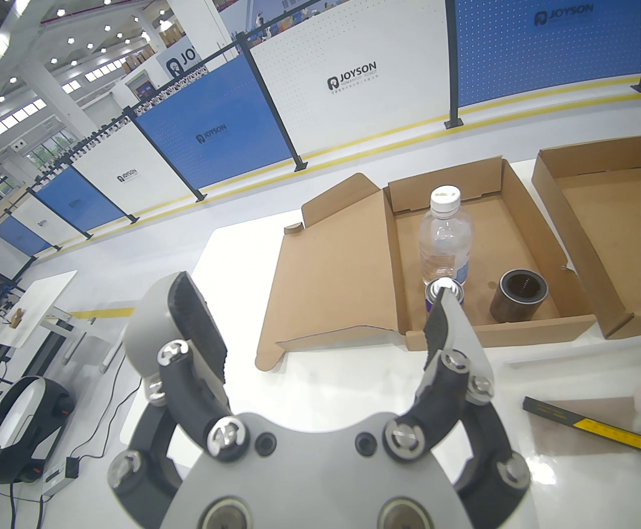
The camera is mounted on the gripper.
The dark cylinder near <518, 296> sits 0.28 m from the camera.
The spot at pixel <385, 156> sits 2.09 m from the camera.
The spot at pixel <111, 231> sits 3.84 m from the camera.
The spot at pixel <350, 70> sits 1.87 m from the camera.
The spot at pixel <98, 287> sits 2.77 m from the camera.
